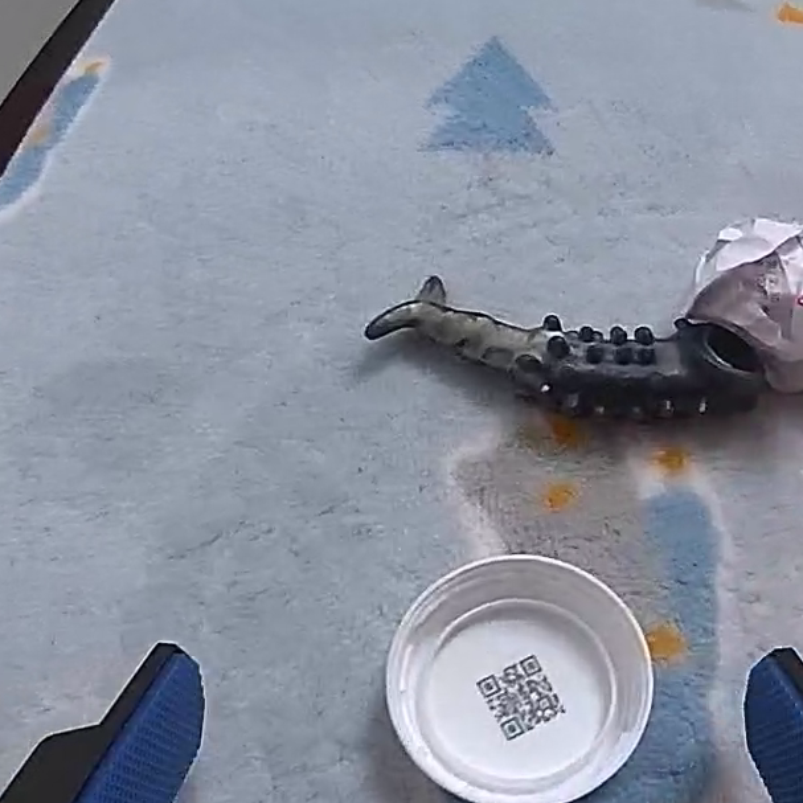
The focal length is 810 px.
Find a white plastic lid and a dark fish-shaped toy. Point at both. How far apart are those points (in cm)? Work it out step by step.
White plastic lid: pixel (515, 663), depth ~ 13.0 cm
Dark fish-shaped toy: pixel (699, 371), depth ~ 14.6 cm
Gap across the image ~ 6.0 cm
Depth gap = 14.6 - 13.0 = 1.6 cm
Straight-line distance = sqrt(gap across the image**2 + depth gap**2) = sqrt(6.0**2 + 1.6**2) = 6.2 cm
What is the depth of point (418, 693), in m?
0.125
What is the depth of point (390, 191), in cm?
18.8
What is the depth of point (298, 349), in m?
0.164
